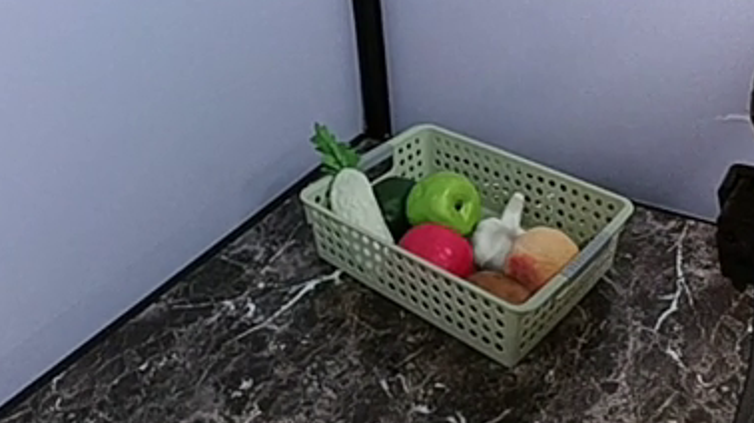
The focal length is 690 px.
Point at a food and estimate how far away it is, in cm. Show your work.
Pixel: (443, 196)
Endpoints: (410, 194), (481, 208)
Apparent size = √((481 − 410)² + (208 − 194)²) = 72 px
Physical size ≈ 7.6 cm
Depth = focal length × physical size / apparent size = 690 × 7.6 / 72 = 72.8 cm
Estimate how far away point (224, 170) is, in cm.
83.1
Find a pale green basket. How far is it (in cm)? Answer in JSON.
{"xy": [591, 214], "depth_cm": 66.4}
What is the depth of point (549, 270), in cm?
59.4
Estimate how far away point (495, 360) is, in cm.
59.2
